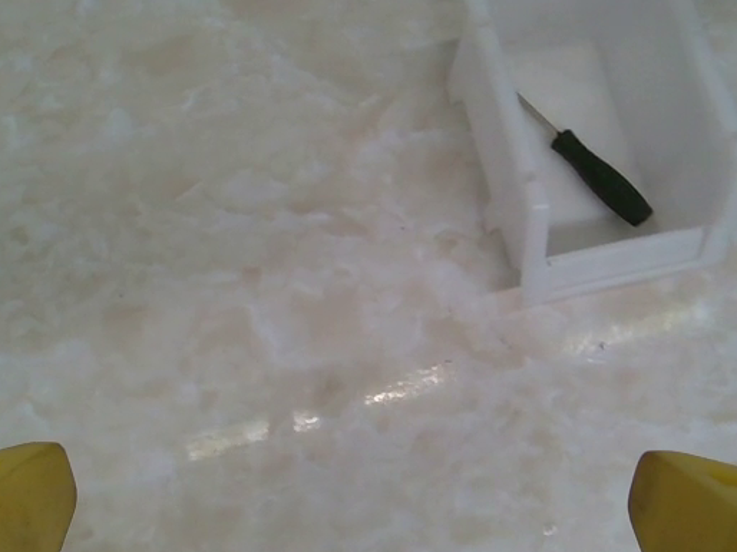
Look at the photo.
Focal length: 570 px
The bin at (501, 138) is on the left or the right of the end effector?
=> From what I can see, right.
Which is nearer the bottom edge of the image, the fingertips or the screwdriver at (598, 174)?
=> The fingertips are nearer the bottom of the image than the screwdriver at (598, 174).
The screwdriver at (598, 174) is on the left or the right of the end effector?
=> From what I can see, right.
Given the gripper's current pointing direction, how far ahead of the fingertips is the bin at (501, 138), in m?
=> Close to 0.229m.
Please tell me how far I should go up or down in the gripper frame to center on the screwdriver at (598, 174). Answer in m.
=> Move the gripper 0.027m down.
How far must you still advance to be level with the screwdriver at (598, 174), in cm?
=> 27.1cm in the pointing direction.
